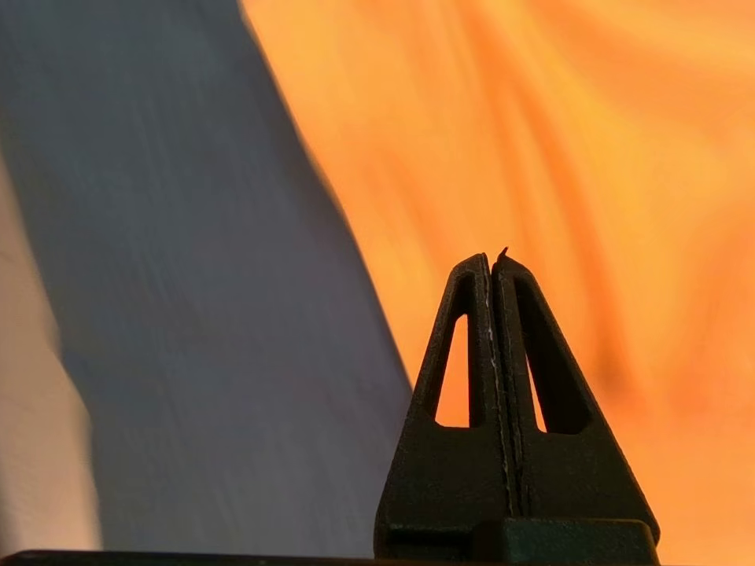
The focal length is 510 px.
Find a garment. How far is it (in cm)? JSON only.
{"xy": [232, 362], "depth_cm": 18.9}
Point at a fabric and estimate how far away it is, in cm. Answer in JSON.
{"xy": [690, 146], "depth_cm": 17.1}
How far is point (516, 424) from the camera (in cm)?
8.4
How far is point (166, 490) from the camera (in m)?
0.20
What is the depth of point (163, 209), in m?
0.18
